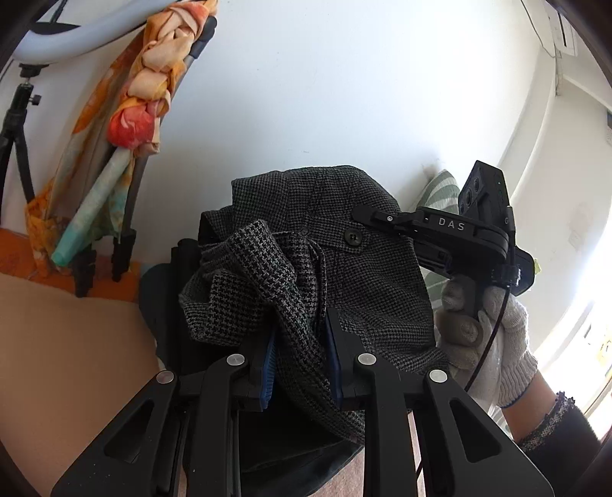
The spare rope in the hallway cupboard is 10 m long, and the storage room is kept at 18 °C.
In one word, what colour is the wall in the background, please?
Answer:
White
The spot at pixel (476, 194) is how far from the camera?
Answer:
0.170 m
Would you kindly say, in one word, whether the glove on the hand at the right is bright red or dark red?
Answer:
Grey
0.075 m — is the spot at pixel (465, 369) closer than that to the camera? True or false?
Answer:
false
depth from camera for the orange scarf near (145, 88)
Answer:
0.101 m
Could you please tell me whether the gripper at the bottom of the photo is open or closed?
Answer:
Open, with fabric between the jaws
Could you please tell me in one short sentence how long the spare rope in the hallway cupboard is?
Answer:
The spare rope is 10 m long.
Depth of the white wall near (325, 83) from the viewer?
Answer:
0.253 m
